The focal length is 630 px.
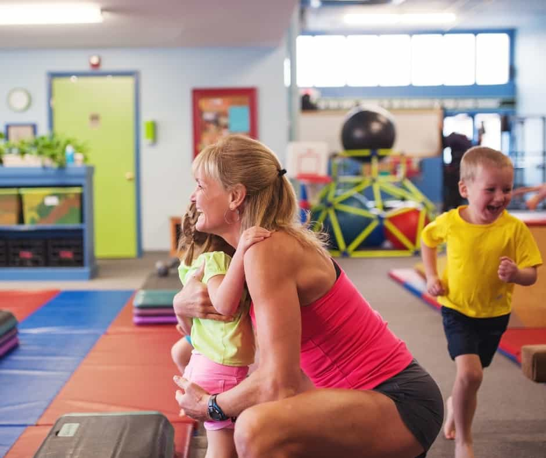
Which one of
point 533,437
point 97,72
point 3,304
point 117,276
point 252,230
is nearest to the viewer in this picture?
point 252,230

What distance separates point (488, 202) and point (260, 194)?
3.66 ft

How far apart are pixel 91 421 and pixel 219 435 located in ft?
2.27

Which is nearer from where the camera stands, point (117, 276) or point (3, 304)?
point (3, 304)

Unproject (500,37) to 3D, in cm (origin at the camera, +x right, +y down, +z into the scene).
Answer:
(554, -466, 1545)

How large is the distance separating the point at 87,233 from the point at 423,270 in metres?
3.54

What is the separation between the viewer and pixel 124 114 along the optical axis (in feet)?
29.0

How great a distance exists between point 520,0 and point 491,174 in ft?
40.3

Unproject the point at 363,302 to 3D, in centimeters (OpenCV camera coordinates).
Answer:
(23, 19, 162)

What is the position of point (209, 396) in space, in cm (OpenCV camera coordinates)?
(-16, 41, 158)

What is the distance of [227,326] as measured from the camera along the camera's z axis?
71.6 inches

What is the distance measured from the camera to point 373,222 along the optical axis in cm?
841

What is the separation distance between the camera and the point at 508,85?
50.2 ft

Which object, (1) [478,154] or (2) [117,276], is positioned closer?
(1) [478,154]

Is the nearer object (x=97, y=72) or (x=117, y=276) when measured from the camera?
(x=117, y=276)

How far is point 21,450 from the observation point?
2.43 meters

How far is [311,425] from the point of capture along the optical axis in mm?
1401

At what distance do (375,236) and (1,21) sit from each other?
5222 mm

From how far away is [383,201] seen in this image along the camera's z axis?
11438 mm

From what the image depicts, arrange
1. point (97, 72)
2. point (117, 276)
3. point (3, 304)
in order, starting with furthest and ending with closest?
1. point (97, 72)
2. point (117, 276)
3. point (3, 304)

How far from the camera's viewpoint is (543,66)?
13.8m

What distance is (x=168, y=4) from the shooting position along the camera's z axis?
654cm

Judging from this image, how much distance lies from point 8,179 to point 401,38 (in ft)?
36.9
